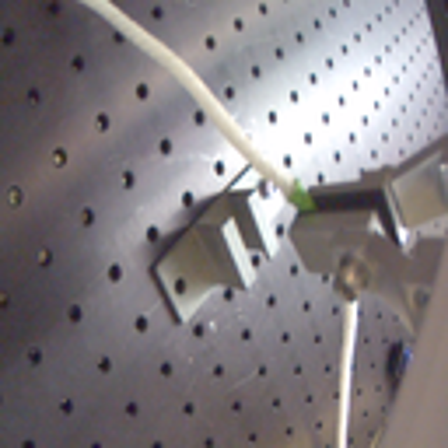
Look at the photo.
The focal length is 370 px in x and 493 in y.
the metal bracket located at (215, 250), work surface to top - 29 mm
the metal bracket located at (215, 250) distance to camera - 194 mm
